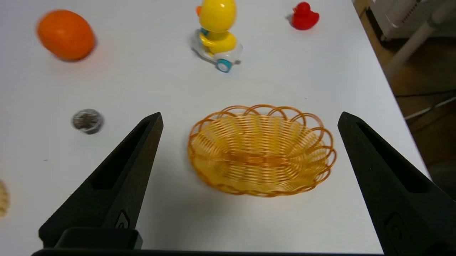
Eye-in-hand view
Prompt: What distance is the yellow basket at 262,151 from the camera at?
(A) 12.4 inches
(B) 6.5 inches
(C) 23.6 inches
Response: A

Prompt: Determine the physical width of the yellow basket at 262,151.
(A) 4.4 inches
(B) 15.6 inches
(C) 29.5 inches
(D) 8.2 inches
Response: D

